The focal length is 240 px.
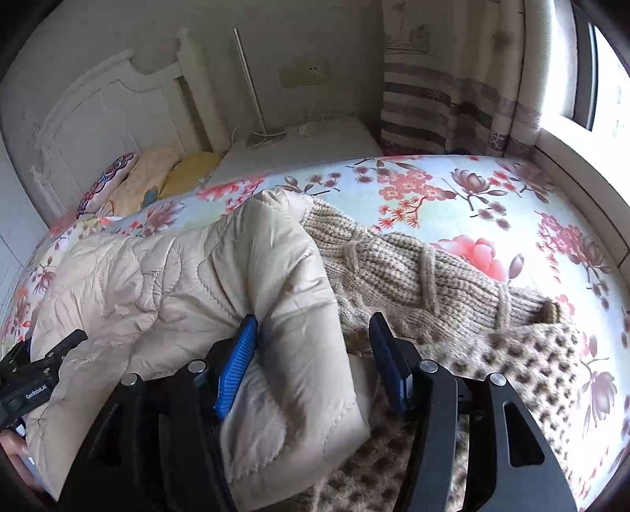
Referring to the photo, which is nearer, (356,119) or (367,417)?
(367,417)

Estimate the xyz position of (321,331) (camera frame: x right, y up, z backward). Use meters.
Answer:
(0.002, -0.028, -0.094)

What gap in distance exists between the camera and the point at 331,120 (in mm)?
811

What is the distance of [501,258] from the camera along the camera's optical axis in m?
0.160

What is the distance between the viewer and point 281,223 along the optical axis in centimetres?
13.3

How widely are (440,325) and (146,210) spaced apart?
16.33 inches

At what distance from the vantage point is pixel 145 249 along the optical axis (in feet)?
0.518

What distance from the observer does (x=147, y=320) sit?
0.129 m

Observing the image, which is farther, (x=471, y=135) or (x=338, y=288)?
(x=471, y=135)

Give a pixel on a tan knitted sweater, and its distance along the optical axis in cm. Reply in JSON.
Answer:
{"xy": [413, 272], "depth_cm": 13.8}

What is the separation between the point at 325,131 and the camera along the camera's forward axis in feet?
2.446

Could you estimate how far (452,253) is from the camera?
0.174m

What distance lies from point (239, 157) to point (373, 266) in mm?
754

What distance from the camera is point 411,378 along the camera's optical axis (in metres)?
0.070

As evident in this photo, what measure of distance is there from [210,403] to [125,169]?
102.4 centimetres

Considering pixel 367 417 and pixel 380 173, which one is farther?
pixel 380 173

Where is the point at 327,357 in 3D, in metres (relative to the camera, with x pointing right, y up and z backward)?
(0.004, -0.036, -0.086)

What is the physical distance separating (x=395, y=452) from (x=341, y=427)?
0.029 meters
